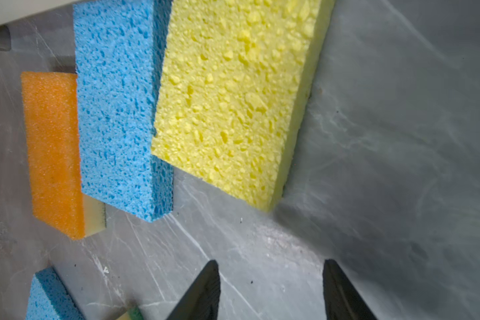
> Relative to the orange sponge seen at (71, 211), does the thick yellow sponge seen at (253, 5) belong to the background or the foreground of the shot?
[A] the foreground
[B] the background
A
> Suppose a hand presses on the camera-view left side of the orange sponge seen at (71, 211) and shoves it sideways; will the orange sponge seen at (71, 211) go toward the gripper or away from the gripper?
[A] toward the gripper
[B] away from the gripper
A
> If a scanner bar swept this photo starting at its right side, which would it pass over sooner, the orange sponge seen at (71, 211) or the thick yellow sponge seen at (253, 5)?
[A] the thick yellow sponge
[B] the orange sponge
A
> Suppose you skip the orange sponge seen at (71, 211) except when it is farther from the camera than the thick yellow sponge seen at (253, 5). Do you skip the orange sponge seen at (71, 211)?
[A] yes
[B] no
B
